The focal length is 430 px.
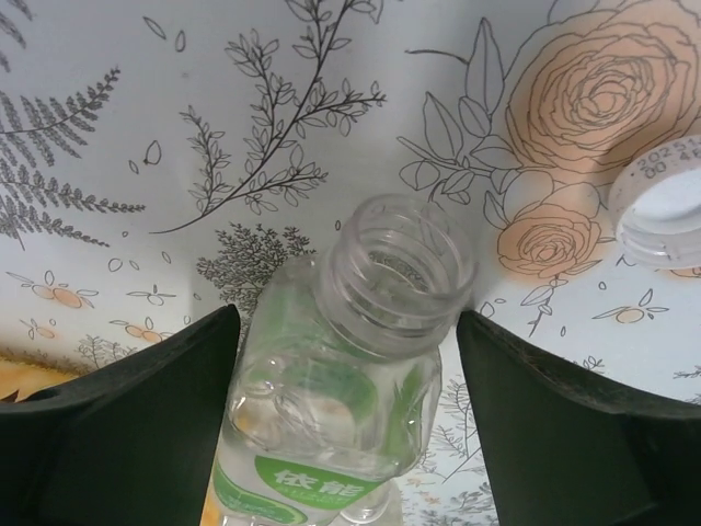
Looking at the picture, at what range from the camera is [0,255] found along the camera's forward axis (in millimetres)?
161

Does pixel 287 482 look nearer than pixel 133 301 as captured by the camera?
Yes

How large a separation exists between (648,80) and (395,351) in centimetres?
8.6

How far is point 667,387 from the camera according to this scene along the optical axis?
16.3 cm

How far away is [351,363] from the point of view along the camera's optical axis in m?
0.118

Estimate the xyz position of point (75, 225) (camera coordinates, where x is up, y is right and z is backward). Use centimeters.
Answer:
(1.2, -9.2, -14.2)

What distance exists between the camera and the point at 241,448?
0.123 meters

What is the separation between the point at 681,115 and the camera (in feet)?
0.290

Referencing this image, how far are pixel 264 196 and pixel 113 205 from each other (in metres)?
0.050

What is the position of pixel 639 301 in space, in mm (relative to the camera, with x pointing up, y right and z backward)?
(-12, 88, -131)

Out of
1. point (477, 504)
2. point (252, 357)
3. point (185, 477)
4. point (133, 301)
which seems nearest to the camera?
point (185, 477)

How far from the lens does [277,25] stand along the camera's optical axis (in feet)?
0.285

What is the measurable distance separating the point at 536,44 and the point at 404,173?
0.040 m

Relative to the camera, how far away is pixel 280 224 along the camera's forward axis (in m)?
0.128

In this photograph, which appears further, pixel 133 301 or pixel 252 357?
pixel 133 301

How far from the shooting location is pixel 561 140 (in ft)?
0.315

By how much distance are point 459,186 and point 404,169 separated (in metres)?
0.015
